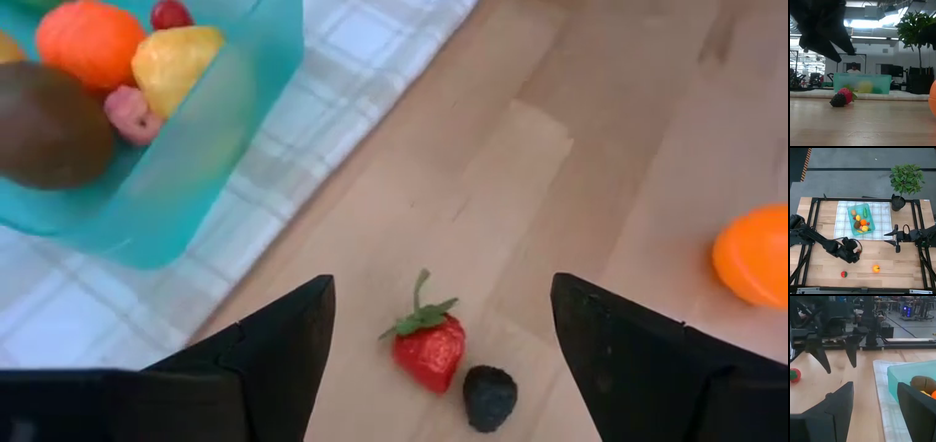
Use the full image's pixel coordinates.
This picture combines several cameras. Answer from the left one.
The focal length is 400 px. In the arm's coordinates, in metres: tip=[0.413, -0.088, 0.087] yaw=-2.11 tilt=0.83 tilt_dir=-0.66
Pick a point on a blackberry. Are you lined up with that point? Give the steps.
Blackberry: pixel (490, 397)
Going straight down, the gripper lands at: (400, 343)
Gap right in the image ≈ 0.038 m
Gap up in the image ≈ -0.021 m
Image right, in the arm's axes = (cos(yaw), sin(yaw)) = (cos(-2.11), sin(-2.11)) = (-0.513, -0.858)
Image up, in the arm's axes = (-sin(yaw), cos(yaw)) = (0.858, -0.513)
Move = gap right * image right + gap up * image up = 0.038 * (-0.513, -0.858) + (-0.021) * (0.858, -0.513) = (-0.038, -0.022) m
Goal = tip + move = (0.413, -0.088) + (-0.038, -0.022) = (0.375, -0.110) m
Length of the move = sqrt((-0.038)^2 + (-0.022)^2) = 0.044 m
Lined up (within 0.02 m)? 0.044 >= 0.02, so no
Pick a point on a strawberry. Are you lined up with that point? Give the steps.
Strawberry: pixel (430, 350)
Going straight down, the gripper lands at: (400, 343)
Gap right in the image ≈ 0.011 m
Gap up in the image ≈ -0.004 m
Image right, in the arm's axes = (cos(yaw), sin(yaw)) = (cos(-2.11), sin(-2.11)) = (-0.513, -0.858)
Image up, in the arm's axes = (-sin(yaw), cos(yaw)) = (0.858, -0.513)
Move = gap right * image right + gap up * image up = 0.011 * (-0.513, -0.858) + (-0.004) * (0.858, -0.513) = (-0.009, -0.007) m
Goal = tip + move = (0.413, -0.088) + (-0.009, -0.007) = (0.404, -0.095) m
Length of the move = sqrt((-0.009)^2 + (-0.007)^2) = 0.011 m
Lined up (within 0.02 m)? 0.011 < 0.02, so yes
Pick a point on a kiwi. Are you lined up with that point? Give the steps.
Kiwi: pixel (46, 123)
Going straight down, the gripper lands at: (400, 343)
Gap right in the image ≈ -0.159 m
Gap up in the image ≈ 0.086 m
Image right, in the arm's axes = (cos(yaw), sin(yaw)) = (cos(-2.11), sin(-2.11)) = (-0.513, -0.858)
Image up, in the arm's axes = (-sin(yaw), cos(yaw)) = (0.858, -0.513)
Move = gap right * image right + gap up * image up = -0.159 * (-0.513, -0.858) + 0.086 * (0.858, -0.513) = (0.155, 0.092) m
Goal = tip + move = (0.413, -0.088) + (0.155, 0.092) = (0.568, 0.004) m
Length of the move = sqrt(0.155^2 + 0.092^2) = 0.180 m
Lined up (within 0.02 m)? 0.180 >= 0.02, so no
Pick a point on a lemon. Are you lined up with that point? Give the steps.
Lemon: pixel (175, 65)
Going straight down, the gripper lands at: (400, 343)
Gap right in the image ≈ -0.112 m
Gap up in the image ≈ 0.122 m
Image right, in the arm's axes = (cos(yaw), sin(yaw)) = (cos(-2.11), sin(-2.11)) = (-0.513, -0.858)
Image up, in the arm's axes = (-sin(yaw), cos(yaw)) = (0.858, -0.513)
Move = gap right * image right + gap up * image up = -0.112 * (-0.513, -0.858) + 0.122 * (0.858, -0.513) = (0.162, 0.034) m
Goal = tip + move = (0.413, -0.088) + (0.162, 0.034) = (0.575, -0.054) m
Length of the move = sqrt(0.162^2 + 0.034^2) = 0.166 m
Lined up (within 0.02 m)? 0.166 >= 0.02, so no
